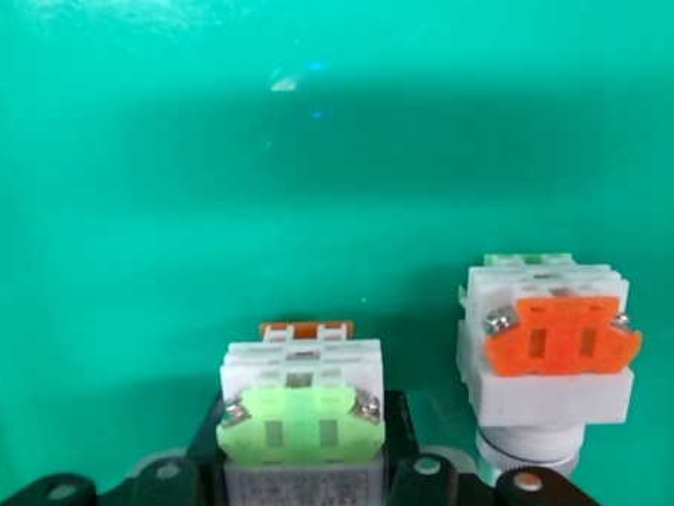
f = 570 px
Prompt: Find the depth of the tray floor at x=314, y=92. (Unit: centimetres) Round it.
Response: Somewhere near 14 centimetres.

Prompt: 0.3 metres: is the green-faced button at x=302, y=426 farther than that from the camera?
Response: no

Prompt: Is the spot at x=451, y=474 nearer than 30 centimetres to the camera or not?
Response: yes

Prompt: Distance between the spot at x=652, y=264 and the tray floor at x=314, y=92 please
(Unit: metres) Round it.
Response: 0.10 metres

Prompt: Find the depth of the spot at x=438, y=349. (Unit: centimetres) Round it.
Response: About 17 centimetres.

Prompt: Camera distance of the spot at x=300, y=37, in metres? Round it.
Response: Around 0.14 metres.

